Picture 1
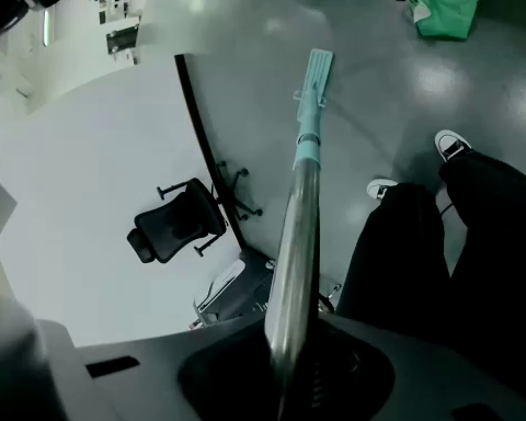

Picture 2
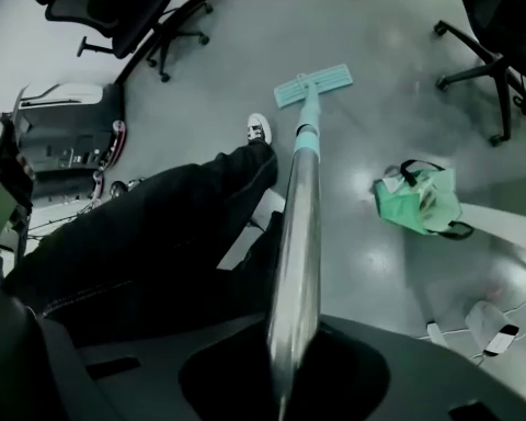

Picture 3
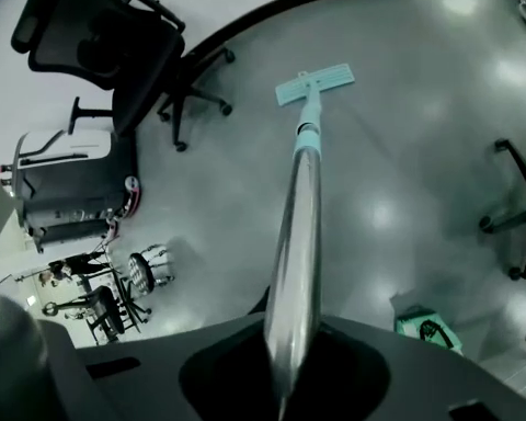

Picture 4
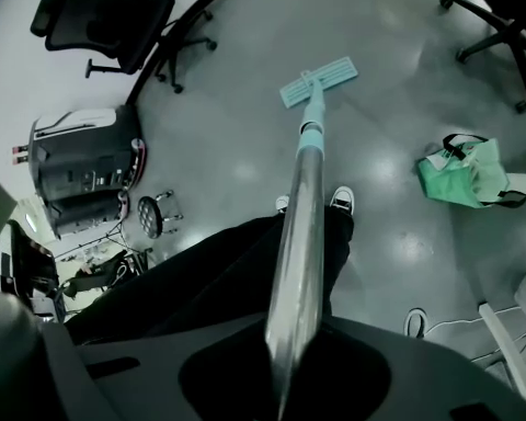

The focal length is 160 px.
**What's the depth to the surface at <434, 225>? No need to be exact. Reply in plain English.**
Around 504 millimeters.

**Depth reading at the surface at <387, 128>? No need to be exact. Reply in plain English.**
Roughly 559 millimeters from the viewpoint.

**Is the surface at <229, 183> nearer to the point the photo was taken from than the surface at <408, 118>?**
no

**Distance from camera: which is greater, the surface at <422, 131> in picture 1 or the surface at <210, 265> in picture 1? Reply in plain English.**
That would be the surface at <210, 265> in picture 1.

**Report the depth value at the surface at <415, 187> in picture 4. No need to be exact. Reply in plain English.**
Looks like 535 millimeters.

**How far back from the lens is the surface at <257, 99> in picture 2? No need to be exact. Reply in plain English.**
Looks like 796 millimeters.

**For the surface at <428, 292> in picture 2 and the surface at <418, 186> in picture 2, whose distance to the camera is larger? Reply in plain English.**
The surface at <428, 292> in picture 2 sits farther back.

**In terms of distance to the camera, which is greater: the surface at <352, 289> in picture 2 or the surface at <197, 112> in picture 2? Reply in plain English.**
The surface at <197, 112> in picture 2, by depth.

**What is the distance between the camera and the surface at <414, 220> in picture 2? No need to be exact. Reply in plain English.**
Roughly 391 millimeters.

